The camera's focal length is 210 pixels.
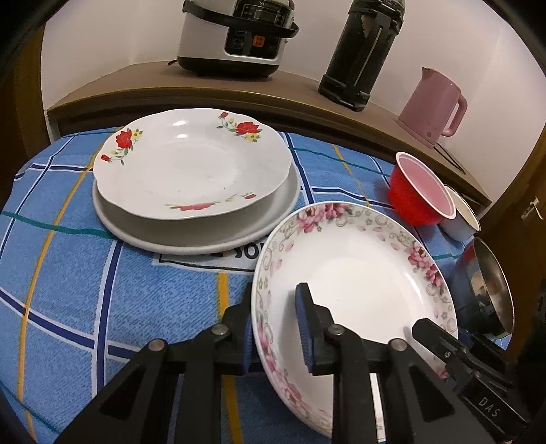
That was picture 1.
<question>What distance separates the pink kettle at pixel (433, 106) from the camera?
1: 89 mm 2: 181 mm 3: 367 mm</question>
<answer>3</answer>
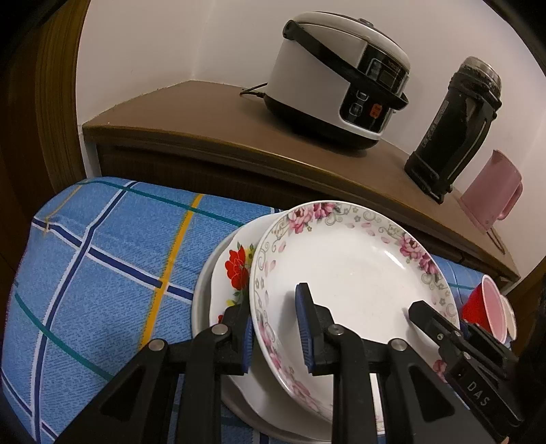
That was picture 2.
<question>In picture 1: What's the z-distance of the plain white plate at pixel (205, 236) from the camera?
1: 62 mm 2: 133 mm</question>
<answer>2</answer>
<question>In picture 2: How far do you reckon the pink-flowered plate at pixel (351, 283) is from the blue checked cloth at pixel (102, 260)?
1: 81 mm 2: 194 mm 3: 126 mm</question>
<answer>2</answer>
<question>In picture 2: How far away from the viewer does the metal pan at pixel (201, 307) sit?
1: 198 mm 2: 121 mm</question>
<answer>2</answer>
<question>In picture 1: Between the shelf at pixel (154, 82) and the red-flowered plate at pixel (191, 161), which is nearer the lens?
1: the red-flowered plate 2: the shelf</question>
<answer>1</answer>
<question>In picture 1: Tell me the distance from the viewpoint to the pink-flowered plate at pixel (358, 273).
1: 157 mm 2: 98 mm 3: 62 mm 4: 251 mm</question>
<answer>1</answer>
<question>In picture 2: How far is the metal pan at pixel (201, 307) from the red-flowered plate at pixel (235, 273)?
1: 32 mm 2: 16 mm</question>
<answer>1</answer>
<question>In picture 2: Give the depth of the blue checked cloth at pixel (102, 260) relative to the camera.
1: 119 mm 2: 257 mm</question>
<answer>1</answer>
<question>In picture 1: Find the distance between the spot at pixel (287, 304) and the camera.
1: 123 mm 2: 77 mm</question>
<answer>1</answer>
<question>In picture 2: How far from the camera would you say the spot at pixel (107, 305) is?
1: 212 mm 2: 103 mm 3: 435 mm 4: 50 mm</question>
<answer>2</answer>
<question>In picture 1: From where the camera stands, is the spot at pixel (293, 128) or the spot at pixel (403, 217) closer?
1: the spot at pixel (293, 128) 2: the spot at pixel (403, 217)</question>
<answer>2</answer>
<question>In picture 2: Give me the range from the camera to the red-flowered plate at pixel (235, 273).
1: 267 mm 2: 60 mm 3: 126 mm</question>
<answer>3</answer>
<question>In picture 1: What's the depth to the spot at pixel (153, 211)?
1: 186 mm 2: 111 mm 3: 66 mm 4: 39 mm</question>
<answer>2</answer>
